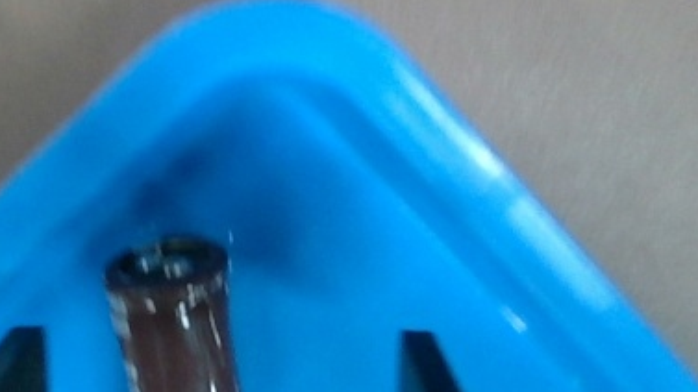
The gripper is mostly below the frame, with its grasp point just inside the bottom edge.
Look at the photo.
Calculate the tool-frame translation, excluding approach, that aligns the gripper with the electrolytic capacitor at x=178, y=378. In m, please. Leave out the unit. Count right and down as positive. -0.009, -0.002
